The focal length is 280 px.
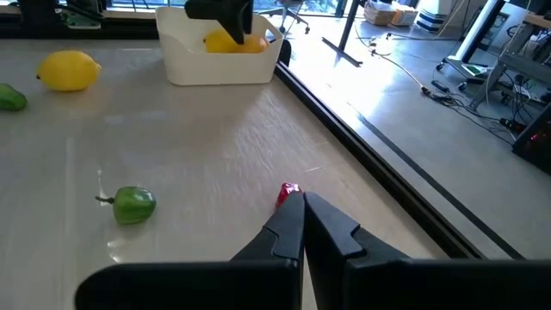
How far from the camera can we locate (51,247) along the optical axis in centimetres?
22.6

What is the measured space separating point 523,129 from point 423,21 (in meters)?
3.152

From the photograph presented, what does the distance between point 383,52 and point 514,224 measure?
8.466 feet

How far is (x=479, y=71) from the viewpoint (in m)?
3.113

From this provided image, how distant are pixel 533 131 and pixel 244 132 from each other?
2.636 meters

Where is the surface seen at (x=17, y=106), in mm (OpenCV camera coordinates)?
(-314, -58, 330)

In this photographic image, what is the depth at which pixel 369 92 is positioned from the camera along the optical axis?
2.579 meters

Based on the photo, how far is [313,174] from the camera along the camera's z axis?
1.146 feet

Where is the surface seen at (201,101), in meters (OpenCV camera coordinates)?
(-0.121, -0.083, 0.429)

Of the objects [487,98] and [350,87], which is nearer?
[350,87]

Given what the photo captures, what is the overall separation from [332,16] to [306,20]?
1.672ft

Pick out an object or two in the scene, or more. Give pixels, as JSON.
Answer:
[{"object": "small red berry", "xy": [288, 191]}]

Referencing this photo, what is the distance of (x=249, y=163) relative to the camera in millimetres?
344

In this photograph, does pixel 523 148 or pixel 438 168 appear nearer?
pixel 438 168

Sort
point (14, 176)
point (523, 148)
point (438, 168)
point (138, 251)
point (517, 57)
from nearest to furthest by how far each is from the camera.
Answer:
point (138, 251)
point (14, 176)
point (438, 168)
point (523, 148)
point (517, 57)

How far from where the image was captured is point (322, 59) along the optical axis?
9.825ft

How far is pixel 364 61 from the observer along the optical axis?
3177 millimetres

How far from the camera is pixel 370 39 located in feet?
12.599
